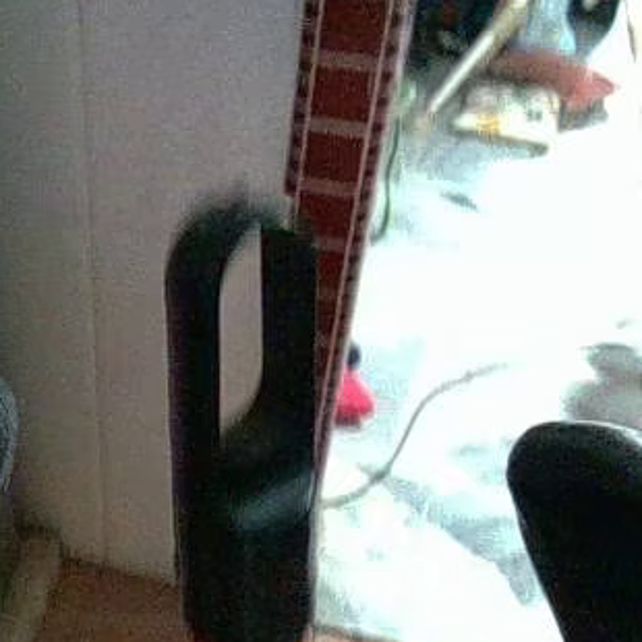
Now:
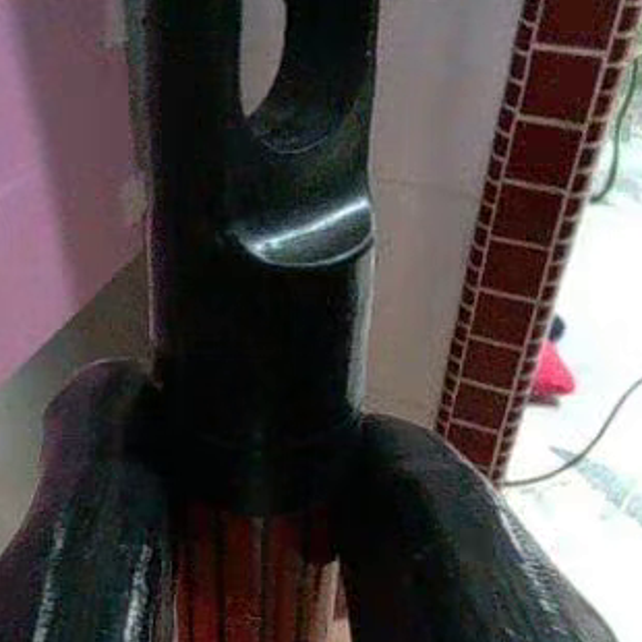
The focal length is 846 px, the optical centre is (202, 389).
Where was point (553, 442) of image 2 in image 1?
[359, 460]
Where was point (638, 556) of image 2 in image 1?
[440, 556]
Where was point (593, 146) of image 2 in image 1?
[363, 206]
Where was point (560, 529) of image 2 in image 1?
[372, 540]
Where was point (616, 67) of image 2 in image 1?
[375, 140]
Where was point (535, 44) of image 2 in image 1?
[307, 121]
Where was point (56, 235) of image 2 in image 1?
out of view
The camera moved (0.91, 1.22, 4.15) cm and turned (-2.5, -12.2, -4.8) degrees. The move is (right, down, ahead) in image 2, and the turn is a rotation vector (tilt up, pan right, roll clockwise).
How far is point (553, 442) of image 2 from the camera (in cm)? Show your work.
In image 1: (359, 460)
Lens distortion: small
Corrected for the turn = (359, 460) rotated by (2.5, 12.2, 4.8) degrees = (550, 448)
Parallax in y = 448 - 442 = 6 px, too small to triangulate
Depth: about 118.0 cm
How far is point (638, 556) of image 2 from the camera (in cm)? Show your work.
In image 1: (440, 556)
Lens distortion: small
Corrected for the turn = (440, 556) rotated by (2.5, 12.2, 4.8) degrees = (632, 559)
Parallax in x = 632 - 638 = -6 px, too small to triangulate
Depth: about 103.1 cm
